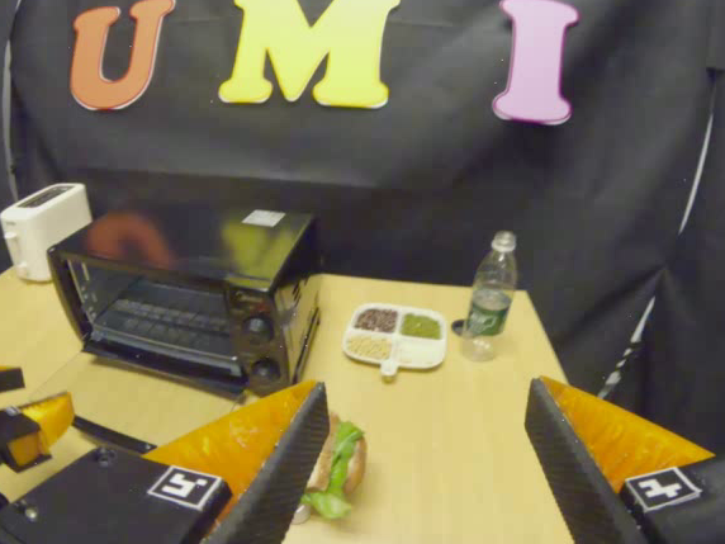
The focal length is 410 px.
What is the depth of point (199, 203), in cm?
79.3
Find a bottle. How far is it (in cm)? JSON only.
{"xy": [498, 268], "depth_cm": 54.9}
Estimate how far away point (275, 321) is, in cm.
40.5
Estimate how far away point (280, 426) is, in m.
0.105
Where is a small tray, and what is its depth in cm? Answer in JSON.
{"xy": [408, 350], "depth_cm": 56.8}
